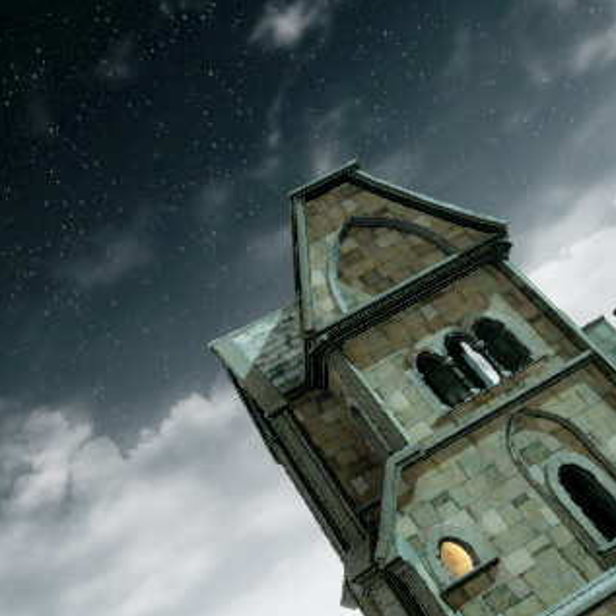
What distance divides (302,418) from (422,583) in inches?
248

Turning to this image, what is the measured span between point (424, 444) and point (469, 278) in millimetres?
5312

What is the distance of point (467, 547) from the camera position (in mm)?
14721

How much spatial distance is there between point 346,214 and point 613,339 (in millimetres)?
8832

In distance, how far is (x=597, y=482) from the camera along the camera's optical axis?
15.6 m

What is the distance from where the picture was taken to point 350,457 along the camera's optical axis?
18332 millimetres

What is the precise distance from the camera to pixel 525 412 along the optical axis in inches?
652

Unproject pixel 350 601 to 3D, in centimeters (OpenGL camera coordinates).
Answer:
(131, -937, -1953)

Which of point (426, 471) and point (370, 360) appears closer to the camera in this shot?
point (426, 471)

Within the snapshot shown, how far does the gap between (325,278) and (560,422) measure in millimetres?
7149

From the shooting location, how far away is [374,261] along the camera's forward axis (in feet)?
62.9

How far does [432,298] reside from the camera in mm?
18471

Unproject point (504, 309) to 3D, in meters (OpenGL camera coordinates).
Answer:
(5.28, -0.13, -18.22)

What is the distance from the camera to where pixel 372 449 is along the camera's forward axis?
18429 mm

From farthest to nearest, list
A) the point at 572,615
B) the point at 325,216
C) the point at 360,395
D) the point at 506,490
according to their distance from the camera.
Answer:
1. the point at 325,216
2. the point at 360,395
3. the point at 506,490
4. the point at 572,615

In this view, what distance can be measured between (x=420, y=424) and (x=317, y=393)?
4063 mm

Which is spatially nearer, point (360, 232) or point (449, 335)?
point (449, 335)

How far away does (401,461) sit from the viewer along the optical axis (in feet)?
50.9

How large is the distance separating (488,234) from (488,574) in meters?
9.54

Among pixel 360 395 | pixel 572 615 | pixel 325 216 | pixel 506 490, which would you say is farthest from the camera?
pixel 325 216

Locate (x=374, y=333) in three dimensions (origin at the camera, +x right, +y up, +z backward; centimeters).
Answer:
(175, -76, -1785)

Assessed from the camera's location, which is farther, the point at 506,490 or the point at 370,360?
the point at 370,360

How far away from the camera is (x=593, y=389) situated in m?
16.9
